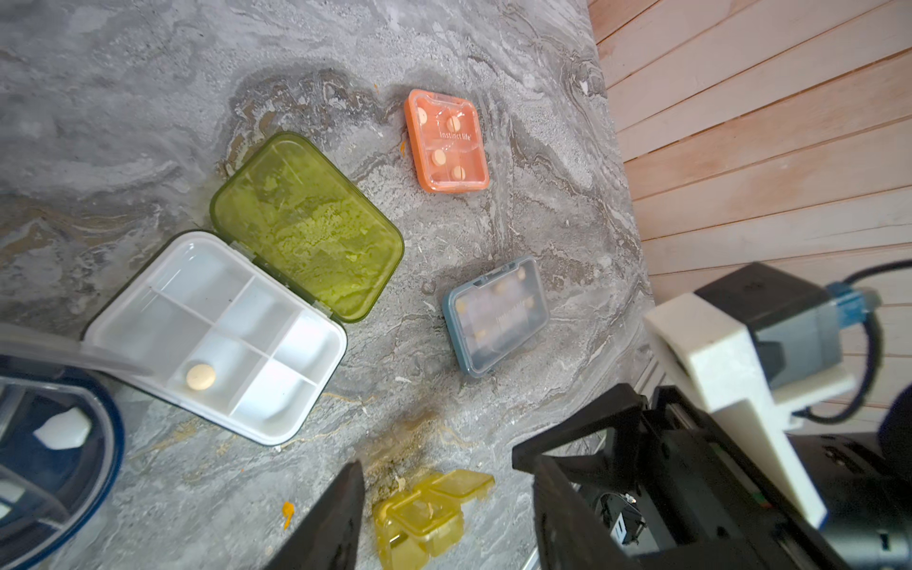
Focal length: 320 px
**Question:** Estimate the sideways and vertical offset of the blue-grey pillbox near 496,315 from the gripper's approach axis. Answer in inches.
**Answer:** Right: 1.5 in / down: 1.8 in.

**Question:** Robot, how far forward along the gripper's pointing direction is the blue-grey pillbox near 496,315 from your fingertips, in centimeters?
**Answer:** About 16.0 cm.

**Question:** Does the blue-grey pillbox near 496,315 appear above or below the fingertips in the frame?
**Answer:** Above.

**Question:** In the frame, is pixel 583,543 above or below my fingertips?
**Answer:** Below.

